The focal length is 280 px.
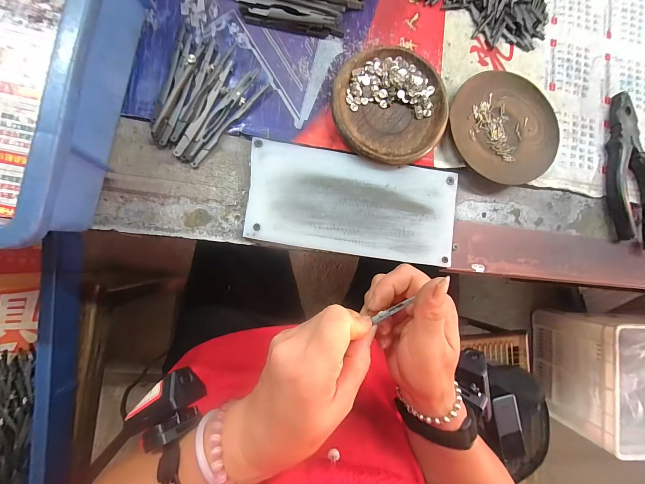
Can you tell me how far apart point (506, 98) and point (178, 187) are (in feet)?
1.118

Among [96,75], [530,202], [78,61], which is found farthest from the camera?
[530,202]

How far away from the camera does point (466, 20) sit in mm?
307

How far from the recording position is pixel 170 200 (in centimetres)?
25.2

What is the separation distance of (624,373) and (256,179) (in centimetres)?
111.7

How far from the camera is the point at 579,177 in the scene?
12.10 inches

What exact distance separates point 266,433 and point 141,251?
0.828m

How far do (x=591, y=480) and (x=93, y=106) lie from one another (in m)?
2.093

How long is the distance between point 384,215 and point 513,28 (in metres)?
0.257

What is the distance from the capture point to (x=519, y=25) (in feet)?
1.009

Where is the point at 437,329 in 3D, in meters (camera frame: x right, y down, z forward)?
(0.082, 0.063, 0.203)

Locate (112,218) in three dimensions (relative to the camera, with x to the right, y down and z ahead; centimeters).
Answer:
(-18.1, -2.0, 24.4)

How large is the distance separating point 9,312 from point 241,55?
1.477 ft

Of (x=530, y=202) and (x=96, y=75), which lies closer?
(x=96, y=75)

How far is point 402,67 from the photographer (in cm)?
27.8

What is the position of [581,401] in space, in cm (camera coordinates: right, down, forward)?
(75.0, 46.1, 82.3)

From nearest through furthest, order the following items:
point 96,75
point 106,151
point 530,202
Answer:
point 96,75
point 106,151
point 530,202

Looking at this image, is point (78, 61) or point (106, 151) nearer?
point (78, 61)

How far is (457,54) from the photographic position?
30.3cm

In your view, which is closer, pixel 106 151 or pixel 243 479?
pixel 243 479

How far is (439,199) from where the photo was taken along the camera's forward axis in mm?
278

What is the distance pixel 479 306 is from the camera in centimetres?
97.9

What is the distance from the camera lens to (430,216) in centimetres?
27.5
